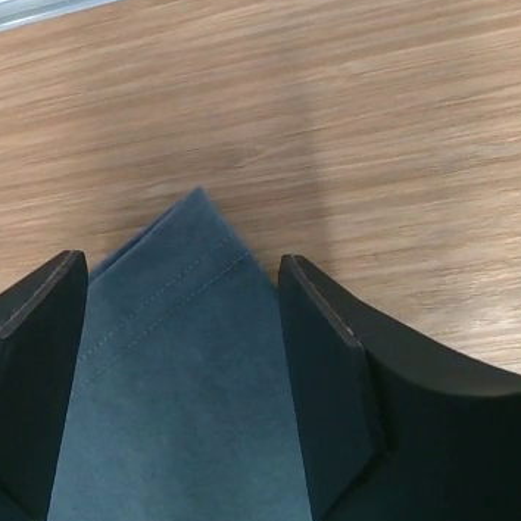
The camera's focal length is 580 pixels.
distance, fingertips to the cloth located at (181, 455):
53mm.
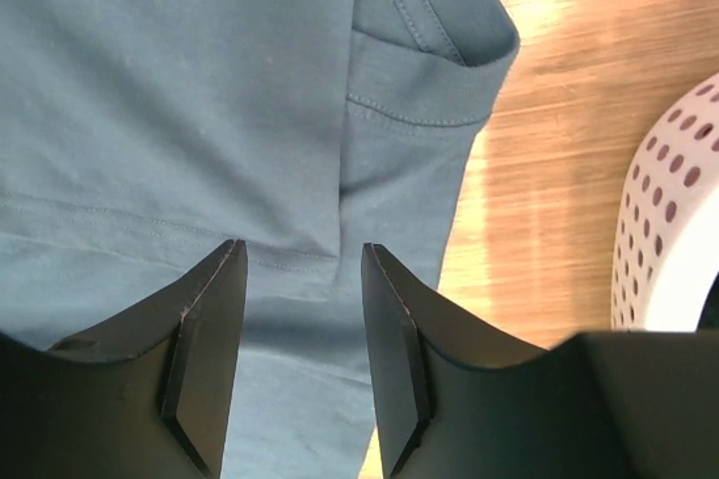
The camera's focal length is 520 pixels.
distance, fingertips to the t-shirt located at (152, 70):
109mm.
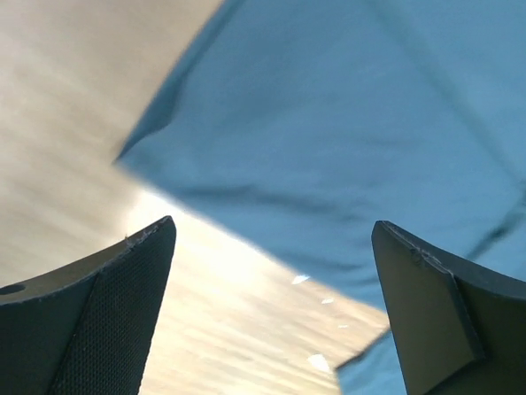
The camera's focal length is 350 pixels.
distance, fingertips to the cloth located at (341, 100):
189mm.
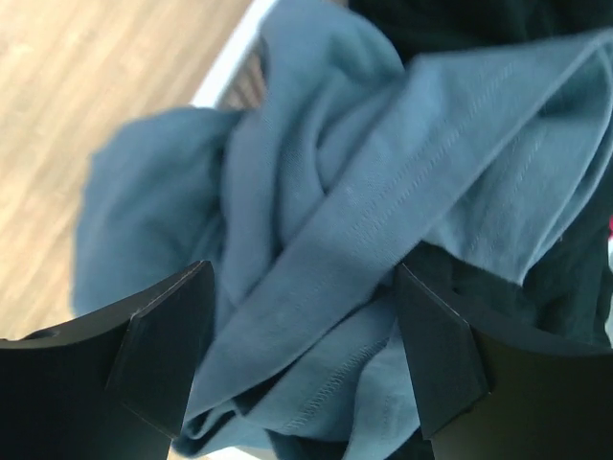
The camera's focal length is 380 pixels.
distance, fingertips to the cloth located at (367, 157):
52mm.
